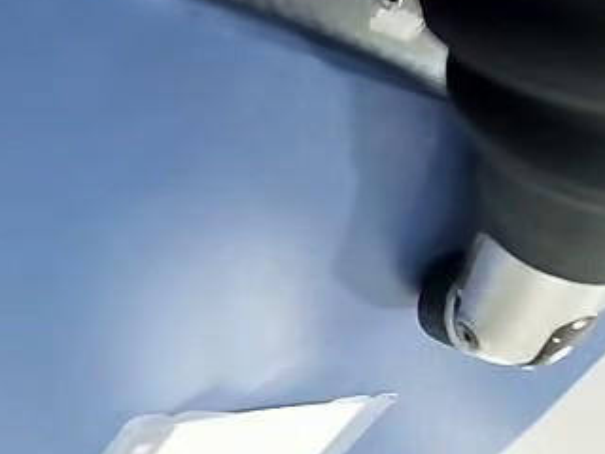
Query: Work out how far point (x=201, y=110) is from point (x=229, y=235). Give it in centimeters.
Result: 2.2 cm
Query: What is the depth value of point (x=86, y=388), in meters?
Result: 0.102 m
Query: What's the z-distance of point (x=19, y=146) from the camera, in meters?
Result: 0.072 m
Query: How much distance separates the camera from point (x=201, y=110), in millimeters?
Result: 76 mm
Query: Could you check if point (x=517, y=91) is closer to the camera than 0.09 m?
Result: Yes
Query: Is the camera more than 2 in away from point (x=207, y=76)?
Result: Yes
